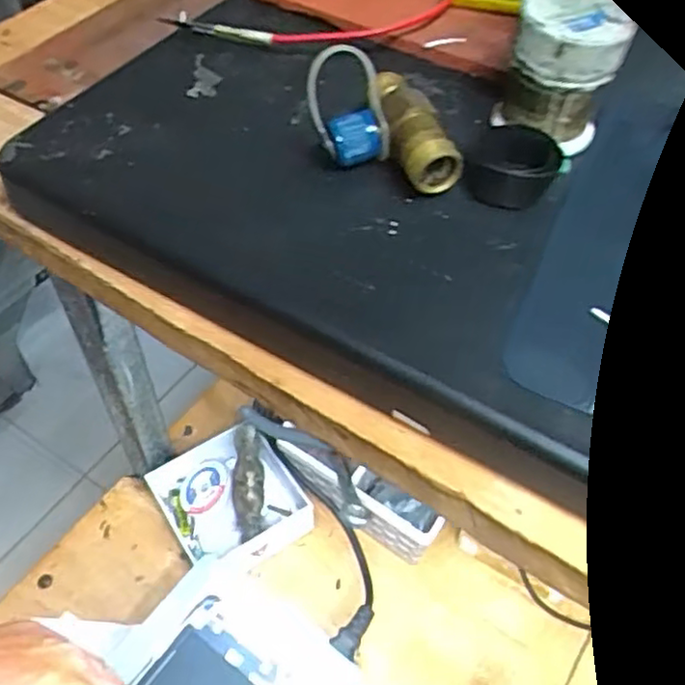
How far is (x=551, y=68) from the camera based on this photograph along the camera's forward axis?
0.20 metres

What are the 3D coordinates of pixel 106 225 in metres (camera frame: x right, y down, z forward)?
(-0.074, -0.037, 0.213)

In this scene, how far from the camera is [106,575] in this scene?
562 mm

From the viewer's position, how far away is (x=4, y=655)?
0.31m

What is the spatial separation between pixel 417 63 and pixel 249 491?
1.307 feet

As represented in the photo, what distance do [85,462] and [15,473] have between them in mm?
148

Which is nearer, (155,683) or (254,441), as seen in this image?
(155,683)

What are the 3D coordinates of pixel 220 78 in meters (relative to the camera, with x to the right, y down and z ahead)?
(-0.046, -0.099, 0.254)

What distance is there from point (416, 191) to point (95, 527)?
0.49 metres

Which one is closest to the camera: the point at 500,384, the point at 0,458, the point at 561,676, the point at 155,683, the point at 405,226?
the point at 500,384

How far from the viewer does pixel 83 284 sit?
23.5 centimetres

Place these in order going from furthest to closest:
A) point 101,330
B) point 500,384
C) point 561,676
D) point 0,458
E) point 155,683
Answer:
point 0,458 > point 561,676 > point 101,330 > point 155,683 > point 500,384

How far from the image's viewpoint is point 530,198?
0.21 meters

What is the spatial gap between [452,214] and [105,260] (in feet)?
0.37

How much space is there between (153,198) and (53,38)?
144mm

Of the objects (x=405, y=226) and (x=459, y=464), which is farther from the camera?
(x=405, y=226)

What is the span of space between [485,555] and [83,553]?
1.099 feet

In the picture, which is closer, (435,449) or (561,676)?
(435,449)

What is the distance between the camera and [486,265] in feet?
0.64

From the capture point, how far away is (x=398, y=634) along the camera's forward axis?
533mm

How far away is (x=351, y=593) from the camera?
1.796 ft

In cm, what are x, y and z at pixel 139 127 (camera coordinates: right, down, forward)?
(-7.1, -7.5, 23.7)

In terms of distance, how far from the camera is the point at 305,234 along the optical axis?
0.681ft
